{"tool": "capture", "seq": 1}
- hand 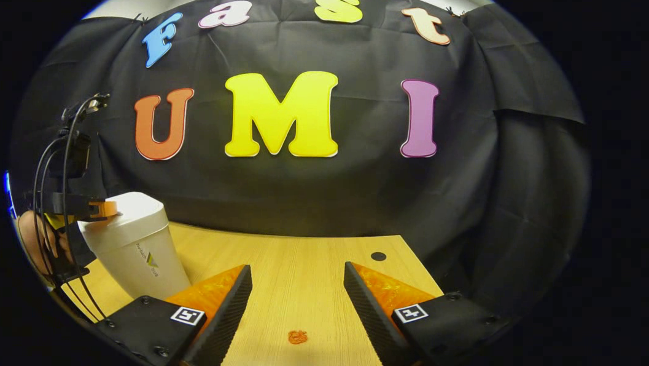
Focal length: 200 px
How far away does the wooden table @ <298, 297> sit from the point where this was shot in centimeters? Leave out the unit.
41.1
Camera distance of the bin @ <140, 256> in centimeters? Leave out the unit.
21.1
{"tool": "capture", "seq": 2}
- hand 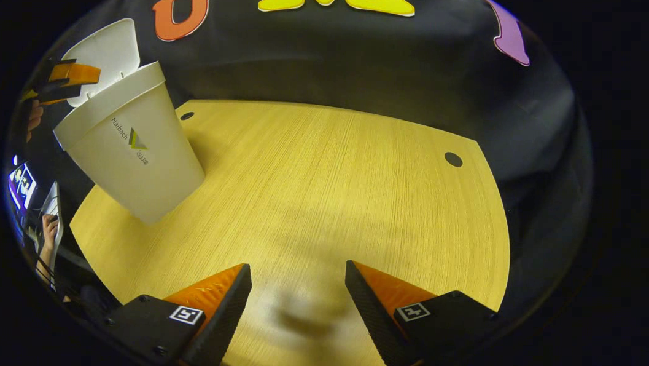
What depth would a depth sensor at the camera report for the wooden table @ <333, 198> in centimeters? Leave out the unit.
33.7
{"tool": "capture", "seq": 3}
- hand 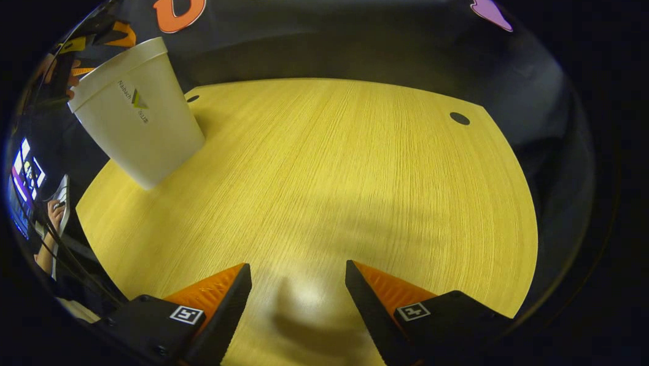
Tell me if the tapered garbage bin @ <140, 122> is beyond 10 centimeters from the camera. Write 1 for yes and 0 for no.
1
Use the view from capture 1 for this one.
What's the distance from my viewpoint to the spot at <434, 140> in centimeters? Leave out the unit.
61.0
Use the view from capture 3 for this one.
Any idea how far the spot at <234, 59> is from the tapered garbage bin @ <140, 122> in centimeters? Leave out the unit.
42.4
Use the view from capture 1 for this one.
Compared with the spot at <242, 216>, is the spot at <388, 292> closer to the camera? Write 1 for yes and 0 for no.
1
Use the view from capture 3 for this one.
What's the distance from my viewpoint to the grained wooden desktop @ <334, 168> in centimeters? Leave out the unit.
28.5
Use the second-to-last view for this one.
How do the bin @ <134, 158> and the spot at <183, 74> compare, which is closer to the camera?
bin @ <134, 158>
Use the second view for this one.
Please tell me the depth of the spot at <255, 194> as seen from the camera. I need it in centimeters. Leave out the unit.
33.4
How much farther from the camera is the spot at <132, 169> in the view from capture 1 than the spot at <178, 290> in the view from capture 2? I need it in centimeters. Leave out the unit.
34.2
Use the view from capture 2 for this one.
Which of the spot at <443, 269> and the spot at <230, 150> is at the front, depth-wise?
spot at <443, 269>
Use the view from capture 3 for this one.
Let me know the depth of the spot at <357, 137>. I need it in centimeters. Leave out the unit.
32.4
